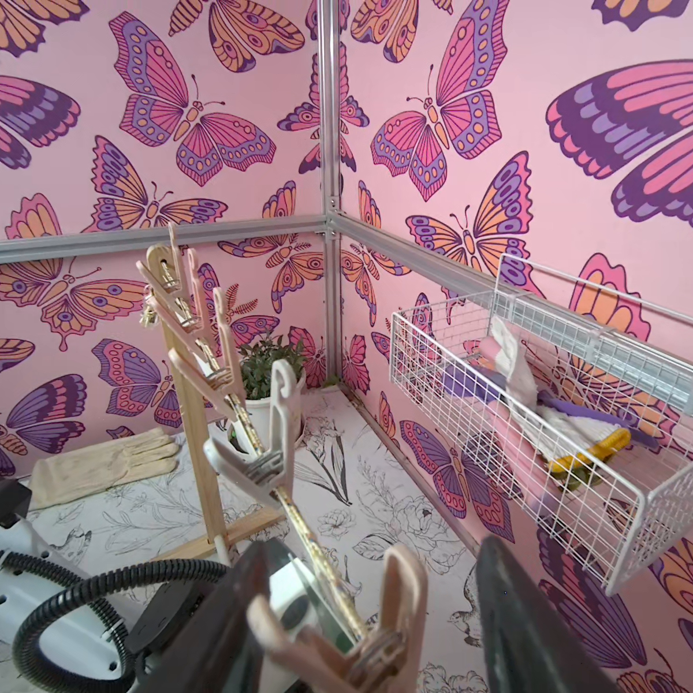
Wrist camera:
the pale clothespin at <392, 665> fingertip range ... 2.2 cm
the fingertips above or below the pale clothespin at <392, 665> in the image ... above
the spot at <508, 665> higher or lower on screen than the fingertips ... lower
